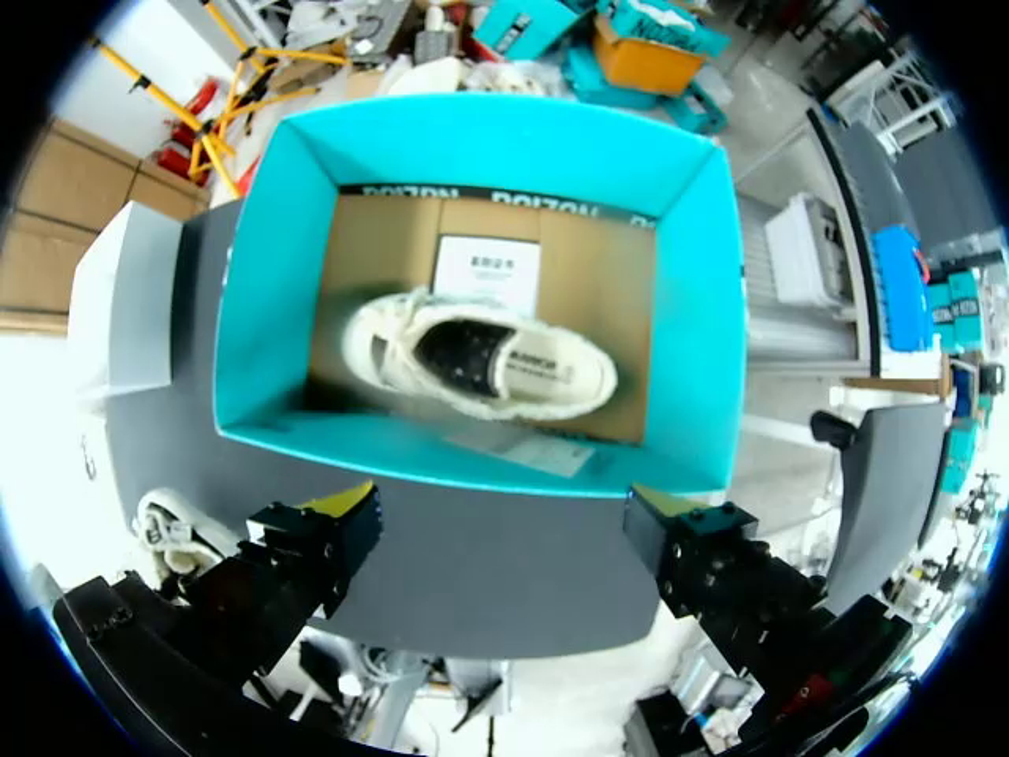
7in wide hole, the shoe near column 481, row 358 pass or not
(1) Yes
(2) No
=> 1
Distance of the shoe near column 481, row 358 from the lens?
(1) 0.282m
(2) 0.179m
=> 1
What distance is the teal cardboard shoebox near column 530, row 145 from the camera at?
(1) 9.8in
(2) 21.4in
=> 1
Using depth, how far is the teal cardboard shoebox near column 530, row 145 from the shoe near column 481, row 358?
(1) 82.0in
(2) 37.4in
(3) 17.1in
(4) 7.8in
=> 4
